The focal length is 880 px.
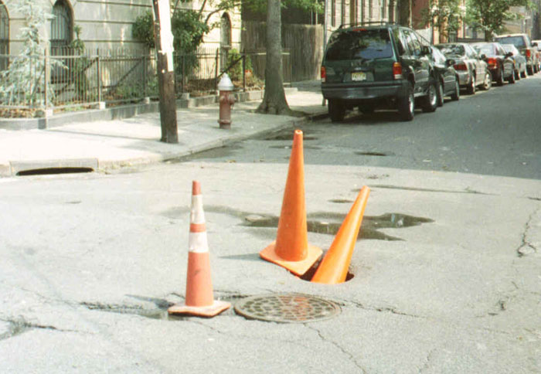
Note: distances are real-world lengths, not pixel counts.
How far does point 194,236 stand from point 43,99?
12.1 metres

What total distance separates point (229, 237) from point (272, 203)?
1781mm

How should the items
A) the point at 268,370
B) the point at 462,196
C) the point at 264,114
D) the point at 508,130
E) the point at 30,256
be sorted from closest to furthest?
the point at 268,370, the point at 30,256, the point at 462,196, the point at 508,130, the point at 264,114

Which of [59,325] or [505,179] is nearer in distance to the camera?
[59,325]

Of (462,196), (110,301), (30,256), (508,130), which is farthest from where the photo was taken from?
(508,130)

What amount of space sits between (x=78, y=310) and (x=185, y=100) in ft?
52.9

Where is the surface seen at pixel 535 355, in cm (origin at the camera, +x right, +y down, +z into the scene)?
(144, 91, 477)

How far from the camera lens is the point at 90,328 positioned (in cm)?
510

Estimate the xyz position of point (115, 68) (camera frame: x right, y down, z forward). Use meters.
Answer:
(-3.49, -2.67, 19.80)

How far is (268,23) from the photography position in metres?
20.2

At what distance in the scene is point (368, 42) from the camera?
61.1 feet

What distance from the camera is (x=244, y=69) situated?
2491cm

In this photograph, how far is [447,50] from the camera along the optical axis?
27.6 m

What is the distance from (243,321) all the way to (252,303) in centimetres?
39

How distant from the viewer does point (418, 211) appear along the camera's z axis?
8.98 metres

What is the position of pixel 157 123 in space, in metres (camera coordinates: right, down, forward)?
(-2.30, -1.29, 17.86)

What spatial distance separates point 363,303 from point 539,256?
6.82 feet

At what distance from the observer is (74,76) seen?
1788cm

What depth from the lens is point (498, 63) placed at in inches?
1297

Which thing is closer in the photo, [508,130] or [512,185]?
[512,185]

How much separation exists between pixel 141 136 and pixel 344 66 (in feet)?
17.0

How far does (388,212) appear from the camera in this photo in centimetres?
891

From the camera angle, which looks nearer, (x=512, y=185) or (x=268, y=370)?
(x=268, y=370)
